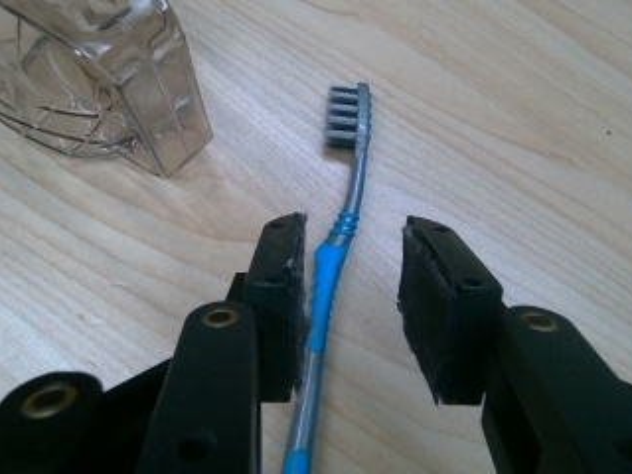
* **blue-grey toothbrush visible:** Y
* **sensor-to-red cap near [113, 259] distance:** not in view
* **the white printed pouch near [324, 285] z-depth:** not in the image
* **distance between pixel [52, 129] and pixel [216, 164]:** 5.6 cm
